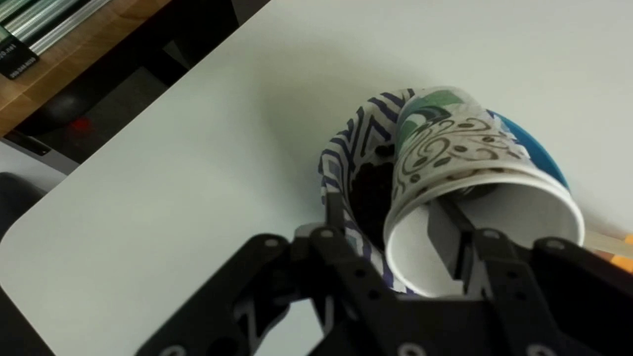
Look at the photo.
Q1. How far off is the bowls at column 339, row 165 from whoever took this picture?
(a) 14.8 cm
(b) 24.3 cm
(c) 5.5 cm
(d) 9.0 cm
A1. (b) 24.3 cm

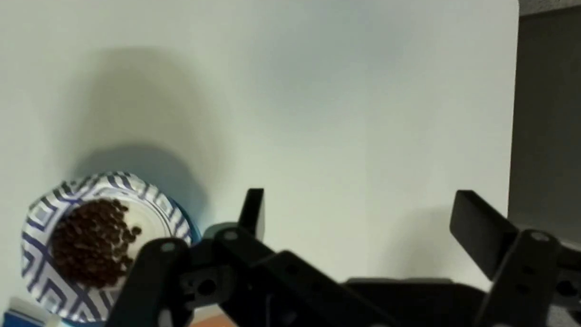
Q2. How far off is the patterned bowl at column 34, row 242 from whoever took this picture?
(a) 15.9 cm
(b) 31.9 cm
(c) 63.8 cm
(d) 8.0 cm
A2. (b) 31.9 cm

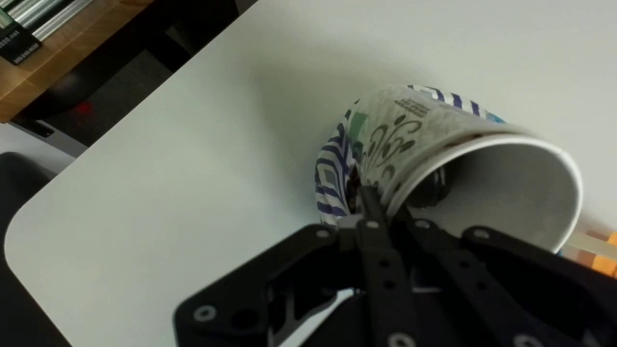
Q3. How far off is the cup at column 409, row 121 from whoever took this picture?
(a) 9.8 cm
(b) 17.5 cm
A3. (b) 17.5 cm

